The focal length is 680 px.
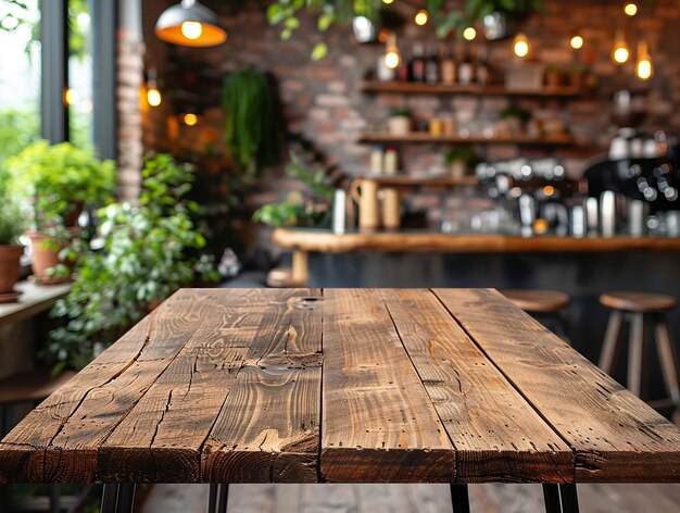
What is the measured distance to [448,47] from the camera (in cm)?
568

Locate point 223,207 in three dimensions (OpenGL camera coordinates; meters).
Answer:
(-0.88, 0.37, -5.16)

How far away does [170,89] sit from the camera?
4.95 meters

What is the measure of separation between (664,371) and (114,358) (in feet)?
10.1

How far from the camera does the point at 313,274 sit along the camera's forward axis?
3.46 meters

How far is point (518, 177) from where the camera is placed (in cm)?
382

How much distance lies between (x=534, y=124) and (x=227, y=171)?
2.58 meters

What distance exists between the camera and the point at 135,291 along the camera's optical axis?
254cm

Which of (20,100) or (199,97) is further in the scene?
(199,97)

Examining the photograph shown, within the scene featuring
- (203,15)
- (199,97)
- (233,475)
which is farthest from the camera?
(199,97)

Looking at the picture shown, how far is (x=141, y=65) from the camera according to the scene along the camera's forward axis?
4340mm

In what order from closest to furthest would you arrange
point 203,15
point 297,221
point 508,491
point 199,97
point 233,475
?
point 233,475, point 508,491, point 203,15, point 297,221, point 199,97

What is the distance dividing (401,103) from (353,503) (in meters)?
4.02

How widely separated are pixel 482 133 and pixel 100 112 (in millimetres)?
3102

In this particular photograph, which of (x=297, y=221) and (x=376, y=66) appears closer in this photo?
(x=297, y=221)

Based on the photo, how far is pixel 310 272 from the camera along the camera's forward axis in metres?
3.46

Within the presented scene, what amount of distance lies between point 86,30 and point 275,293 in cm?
288

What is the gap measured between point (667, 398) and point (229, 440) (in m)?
3.24

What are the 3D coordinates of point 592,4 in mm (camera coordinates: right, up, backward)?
(2121, 2111, -5715)

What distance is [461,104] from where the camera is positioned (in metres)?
5.73

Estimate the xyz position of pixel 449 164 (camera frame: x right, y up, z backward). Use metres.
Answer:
(0.91, 0.76, -5.64)

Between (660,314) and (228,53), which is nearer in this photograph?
(660,314)

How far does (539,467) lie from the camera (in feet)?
2.39
